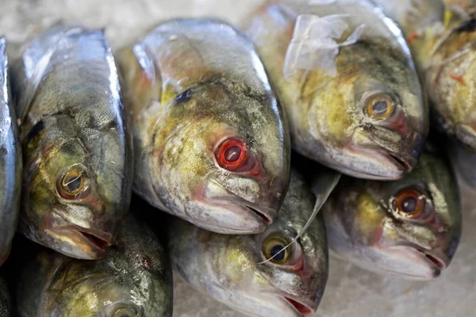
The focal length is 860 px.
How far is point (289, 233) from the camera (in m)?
0.430
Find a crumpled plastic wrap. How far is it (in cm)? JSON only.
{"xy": [317, 43], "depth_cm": 46.0}
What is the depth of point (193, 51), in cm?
44.2
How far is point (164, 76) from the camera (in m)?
0.433
